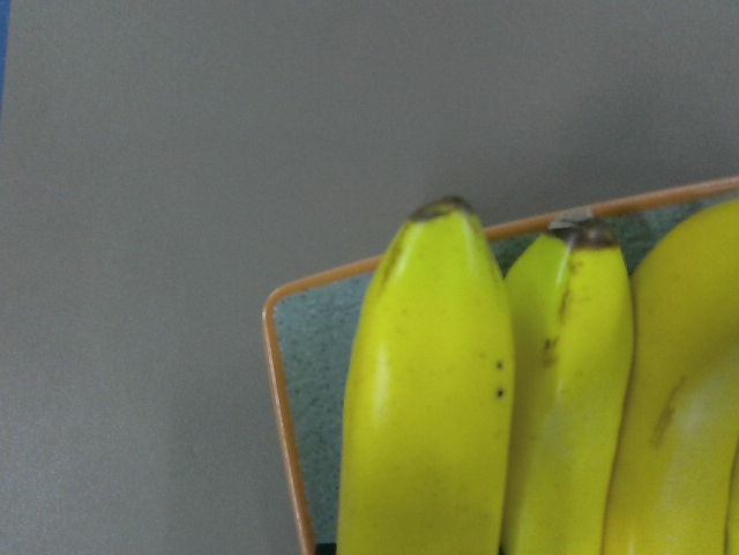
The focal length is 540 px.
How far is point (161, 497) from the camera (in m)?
0.223
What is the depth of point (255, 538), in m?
0.223
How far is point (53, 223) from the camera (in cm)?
21.8
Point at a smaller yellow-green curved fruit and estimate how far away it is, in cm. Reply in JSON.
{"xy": [568, 282], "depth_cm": 13.5}
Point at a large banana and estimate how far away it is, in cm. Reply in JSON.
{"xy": [430, 382], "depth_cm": 9.7}
